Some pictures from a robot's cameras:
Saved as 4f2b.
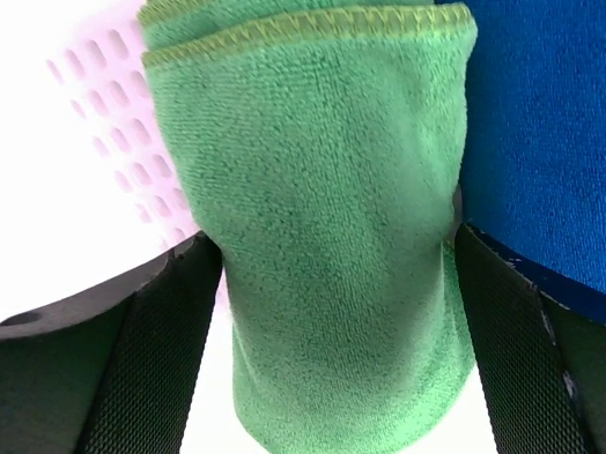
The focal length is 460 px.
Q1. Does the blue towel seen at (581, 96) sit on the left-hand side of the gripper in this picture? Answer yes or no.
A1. No

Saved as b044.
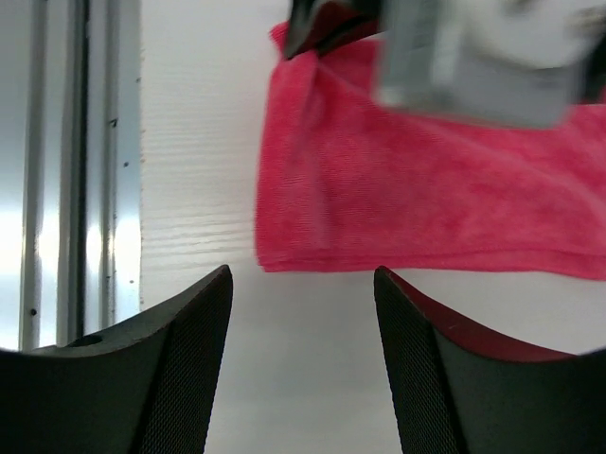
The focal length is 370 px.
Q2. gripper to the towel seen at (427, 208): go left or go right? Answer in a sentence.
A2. To reach the towel seen at (427, 208), the hand has to go right.

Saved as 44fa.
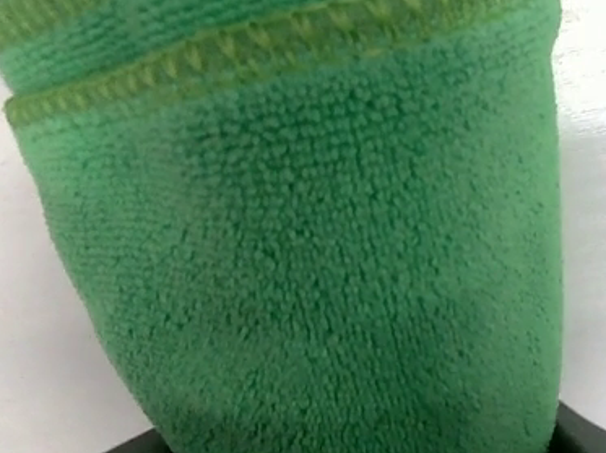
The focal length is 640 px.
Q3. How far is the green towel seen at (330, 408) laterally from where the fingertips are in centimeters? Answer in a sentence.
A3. Seen from the wrist camera, the green towel seen at (330, 408) is offset from the fingertips by 0.5cm left.

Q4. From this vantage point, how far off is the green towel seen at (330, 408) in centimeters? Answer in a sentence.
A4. Measured from the camera, the green towel seen at (330, 408) is 8.2cm away.

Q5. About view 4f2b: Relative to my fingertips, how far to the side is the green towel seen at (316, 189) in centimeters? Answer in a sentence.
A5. Laterally, the green towel seen at (316, 189) lies away from the gripper tips by 0.5cm left.

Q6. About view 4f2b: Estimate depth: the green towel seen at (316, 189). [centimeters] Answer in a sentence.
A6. The camera sees the green towel seen at (316, 189) at a depth of 11.1cm.

